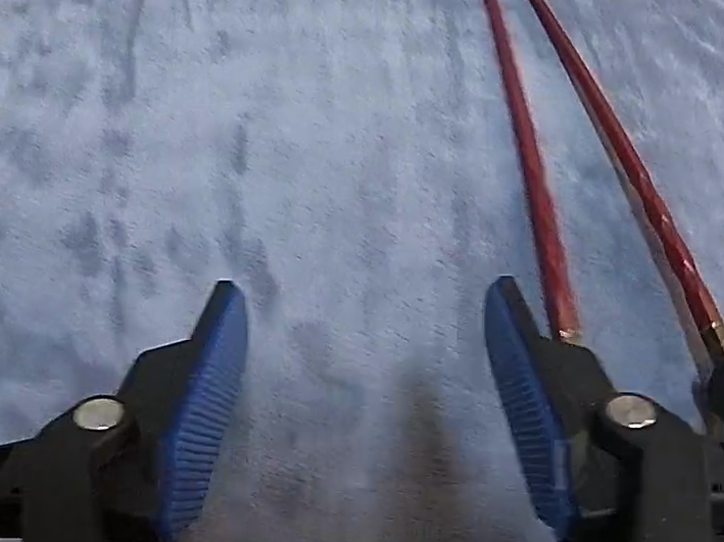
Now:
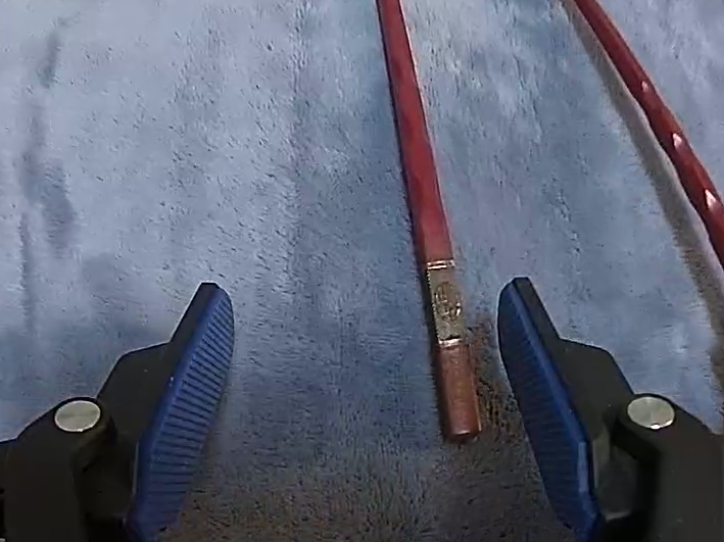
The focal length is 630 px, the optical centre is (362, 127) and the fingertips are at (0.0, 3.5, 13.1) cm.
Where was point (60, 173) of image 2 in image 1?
[262, 250]
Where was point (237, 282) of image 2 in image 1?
[418, 343]
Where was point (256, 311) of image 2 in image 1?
[434, 366]
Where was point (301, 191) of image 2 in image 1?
[463, 274]
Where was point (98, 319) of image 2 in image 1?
[305, 373]
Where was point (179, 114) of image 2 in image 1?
[361, 207]
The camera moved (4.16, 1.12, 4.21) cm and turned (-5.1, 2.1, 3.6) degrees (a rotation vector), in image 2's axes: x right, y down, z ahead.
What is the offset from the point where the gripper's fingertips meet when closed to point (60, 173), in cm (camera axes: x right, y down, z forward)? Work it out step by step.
Same point in image 1: (262, 250)
Lens distortion: too large to triangulate
Depth ≈ 14.7 cm
Right of the camera ≈ -7.7 cm
Down from the camera ≈ 1.2 cm
From the fingertips = (right, down, depth) − fingertips = (-7.7, 1.2, 14.7) − (0.0, 3.5, 13.1) = (-7.7, -2.3, 1.6) cm
Between the fingers? no
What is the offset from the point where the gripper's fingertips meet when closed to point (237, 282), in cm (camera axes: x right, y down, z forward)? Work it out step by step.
Same point in image 1: (418, 343)
Lens distortion: small
With the camera's turn undone = (418, 343) rotated by (5.1, -2.1, -3.6) degrees = (405, 278)
Shift in x = 405 − 237 = 168 px
Pixels from centre = 405 − 362 = 43 px
Depth = (focal length × move right − pixels from centre × move ahead) ÷ shift = (630 × 4.16 − 43 × 4.21) ÷ 168 = (2620.8 − 181.03) ÷ 168 = 2439.77 ÷ 168 = 14.5 cm
Right of the camera ≈ -3.0 cm
Down from the camera ≈ 3.7 cm
From the fingertips = (right, down, depth) − fingertips = (-3.0, 3.7, 14.5) − (0.0, 3.5, 13.1) = (-3.0, 0.2, 1.4) cm
Between the fingers? maybe
